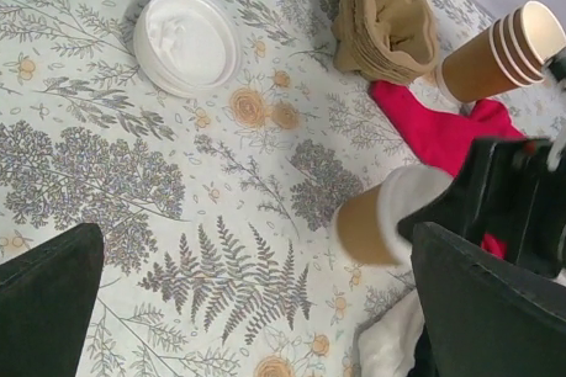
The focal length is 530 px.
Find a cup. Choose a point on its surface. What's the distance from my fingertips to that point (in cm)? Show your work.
Where the fingertips would meet: pixel (259, 227), depth ≈ 14.9 cm
Cup: pixel (495, 65), depth ≈ 59.9 cm
Forward = object depth - fingertip depth = 59.9 - 14.9 = 45.0 cm
Right of the fingertips ≈ 26.0 cm
Down from the fingertips ≈ -12.7 cm
Total distance = √(forward² + right² + down²) = √(45.0² + 26.0² + (-12.7)²) = 53.5 cm
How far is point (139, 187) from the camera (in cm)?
41.2
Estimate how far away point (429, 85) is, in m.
0.661
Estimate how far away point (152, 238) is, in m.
0.407
